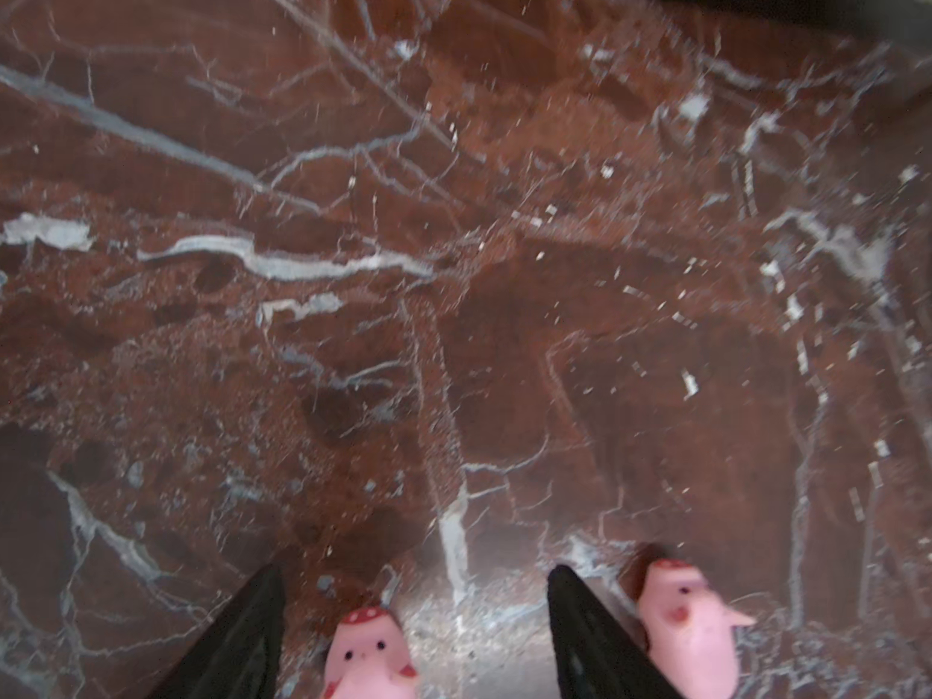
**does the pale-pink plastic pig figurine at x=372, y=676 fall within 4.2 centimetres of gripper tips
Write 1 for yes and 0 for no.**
0

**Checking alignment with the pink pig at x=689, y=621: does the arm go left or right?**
right

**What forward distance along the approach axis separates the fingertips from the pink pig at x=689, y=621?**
3 centimetres

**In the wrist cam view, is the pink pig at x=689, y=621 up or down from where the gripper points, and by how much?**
down by 7 centimetres

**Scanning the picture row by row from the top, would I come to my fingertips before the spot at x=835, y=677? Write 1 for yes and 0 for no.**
1

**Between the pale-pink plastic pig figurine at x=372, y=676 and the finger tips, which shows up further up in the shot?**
the finger tips

